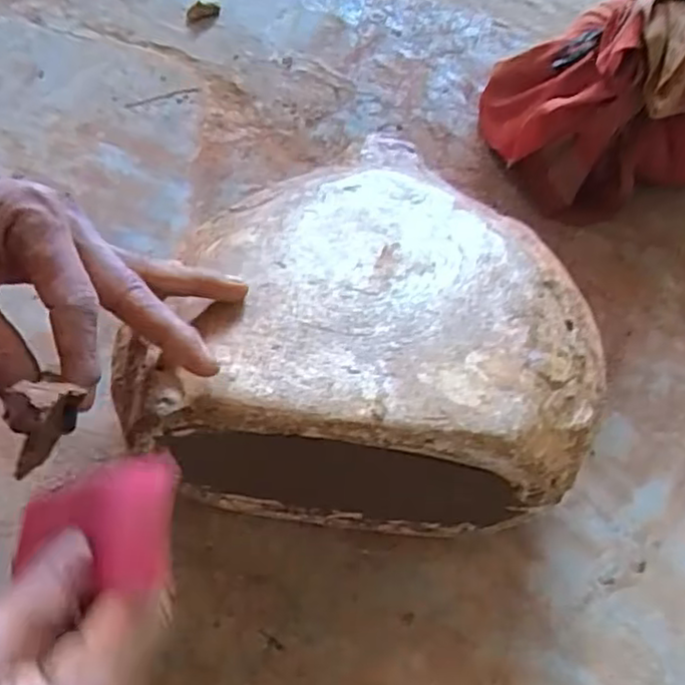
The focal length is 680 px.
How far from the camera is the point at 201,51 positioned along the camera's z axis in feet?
2.113

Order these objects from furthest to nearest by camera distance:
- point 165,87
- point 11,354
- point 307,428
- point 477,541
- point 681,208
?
point 165,87
point 681,208
point 477,541
point 307,428
point 11,354

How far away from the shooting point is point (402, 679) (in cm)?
37.2

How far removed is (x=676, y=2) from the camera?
19.23 inches

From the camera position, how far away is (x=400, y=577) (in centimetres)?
40.3

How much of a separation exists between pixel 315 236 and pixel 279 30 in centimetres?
34.9

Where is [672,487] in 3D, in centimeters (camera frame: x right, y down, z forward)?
(21.6, 9.5, 44.2)

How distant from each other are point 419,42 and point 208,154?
235 mm

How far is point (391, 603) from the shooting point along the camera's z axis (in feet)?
1.298

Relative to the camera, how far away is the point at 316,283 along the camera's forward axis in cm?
36.9

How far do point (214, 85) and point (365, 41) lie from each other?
0.149m

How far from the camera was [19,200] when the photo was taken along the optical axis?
0.284 m

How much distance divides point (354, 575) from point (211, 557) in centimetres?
8.7

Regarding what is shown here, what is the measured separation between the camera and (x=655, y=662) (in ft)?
1.257

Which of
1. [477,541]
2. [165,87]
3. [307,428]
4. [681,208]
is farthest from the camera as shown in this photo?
[165,87]

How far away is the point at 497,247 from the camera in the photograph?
1.287 ft

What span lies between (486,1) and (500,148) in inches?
8.30

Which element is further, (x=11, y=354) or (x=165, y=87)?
(x=165, y=87)

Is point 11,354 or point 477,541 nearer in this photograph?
point 11,354

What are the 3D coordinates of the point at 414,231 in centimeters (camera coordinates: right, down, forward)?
(4.2, -6.4, 39.8)

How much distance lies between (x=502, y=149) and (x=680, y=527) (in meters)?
0.321

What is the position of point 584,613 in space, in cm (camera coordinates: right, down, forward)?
(14.4, 16.1, 39.6)

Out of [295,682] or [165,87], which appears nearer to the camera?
[295,682]
